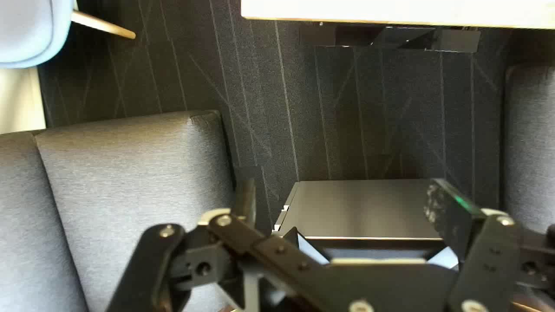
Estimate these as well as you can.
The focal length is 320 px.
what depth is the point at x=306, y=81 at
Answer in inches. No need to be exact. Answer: 52 in
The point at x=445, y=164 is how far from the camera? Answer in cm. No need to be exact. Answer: 132 cm
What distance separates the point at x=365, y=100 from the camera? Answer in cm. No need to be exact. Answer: 131 cm
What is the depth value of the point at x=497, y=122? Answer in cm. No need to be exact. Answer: 125 cm
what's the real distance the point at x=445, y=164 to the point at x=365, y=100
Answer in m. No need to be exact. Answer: 0.42 m
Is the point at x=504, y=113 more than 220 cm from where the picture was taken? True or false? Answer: false
